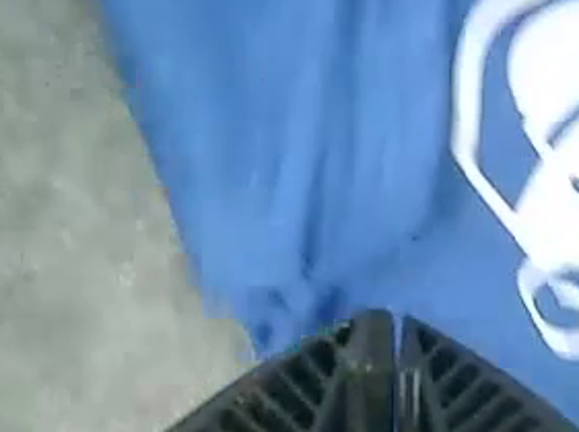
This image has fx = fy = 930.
Tell me how far into the scene point x=54, y=338 sits, measured from the camera. Measure in centimeters. Answer in JSON.
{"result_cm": 26.2}

I'd like to know which is nearer the camera: point x=481, y=420 or point x=392, y=258. Answer in JSON.
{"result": "point x=481, y=420"}

What's the range from the camera to point x=301, y=5, in centimeters? Answer in JSON.
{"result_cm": 23.6}

